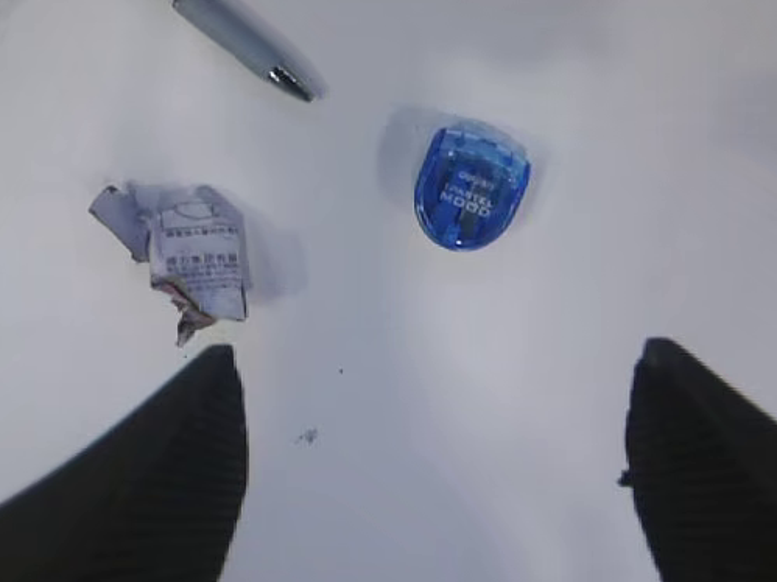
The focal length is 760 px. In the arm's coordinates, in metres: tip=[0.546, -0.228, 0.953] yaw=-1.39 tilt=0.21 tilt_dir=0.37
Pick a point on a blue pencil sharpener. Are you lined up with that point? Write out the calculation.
Blue pencil sharpener: at (472, 182)
Where the gripper would land: (440, 184)
Gap right in the picture: about 0.011 m
Gap up in the picture: about 0.001 m
Picture right, in the arm's axes = (cos(yaw), sin(yaw)) = (cos(-1.39), sin(-1.39)) = (0.180, -0.984)
Picture up, in the arm's axes = (-sin(yaw), cos(yaw)) = (0.984, 0.180)
Move = gap right * picture right + gap up * picture up = 0.011 * (0.180, -0.984) + 0.001 * (0.984, 0.180) = (0.003, -0.011) m
Target = tip + move = (0.546, -0.228) + (0.003, -0.011) = (0.549, -0.239) m
Distance to move = sqrt(0.003^2 + (-0.011)^2) = 0.011 m
Lined up (within 0.02 m)? 0.011 < 0.02, so yes
